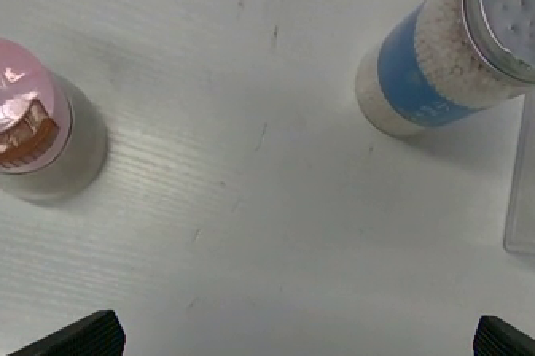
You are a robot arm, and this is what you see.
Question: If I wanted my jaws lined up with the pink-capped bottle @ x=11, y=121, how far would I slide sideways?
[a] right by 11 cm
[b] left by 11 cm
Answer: b

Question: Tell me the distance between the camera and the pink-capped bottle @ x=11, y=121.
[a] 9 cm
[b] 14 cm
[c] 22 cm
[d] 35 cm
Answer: c

